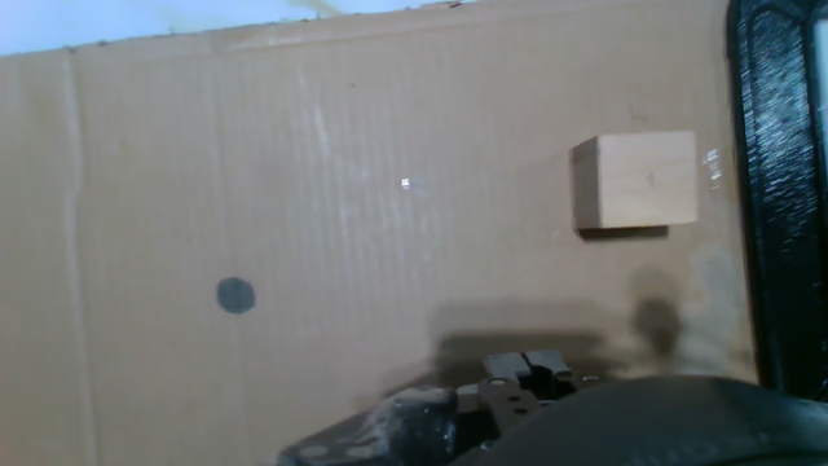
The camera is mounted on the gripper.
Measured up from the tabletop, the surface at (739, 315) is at 0.000 m.
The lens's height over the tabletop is 0.348 m.
